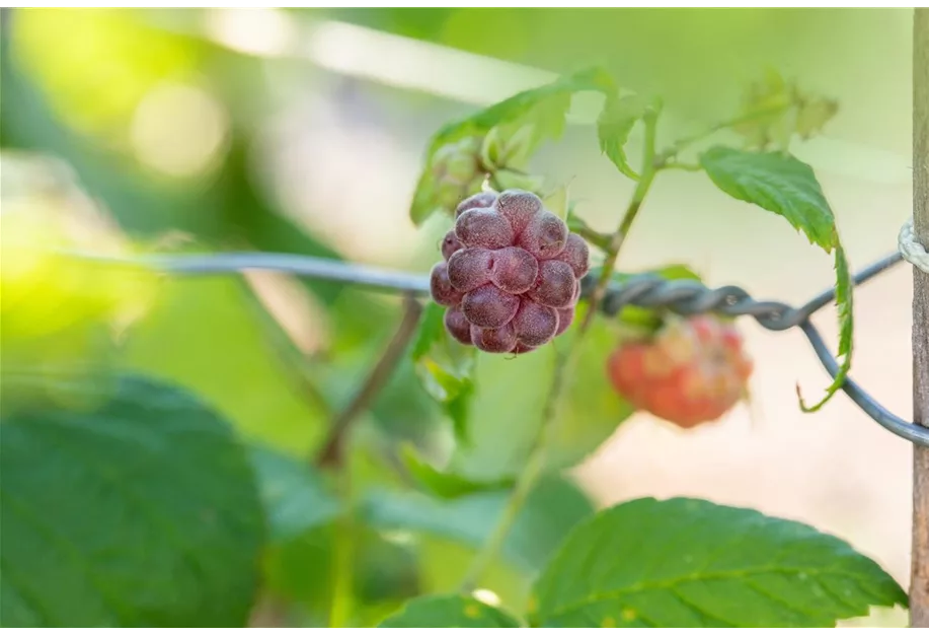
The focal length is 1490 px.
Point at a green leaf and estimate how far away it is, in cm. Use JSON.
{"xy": [704, 571], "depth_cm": 16.1}
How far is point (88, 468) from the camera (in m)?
0.20
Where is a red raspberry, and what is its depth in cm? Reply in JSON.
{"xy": [508, 273], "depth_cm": 13.8}
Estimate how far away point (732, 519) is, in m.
0.16
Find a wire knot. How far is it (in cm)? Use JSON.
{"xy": [912, 248], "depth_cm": 13.8}
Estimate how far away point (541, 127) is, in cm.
15.6
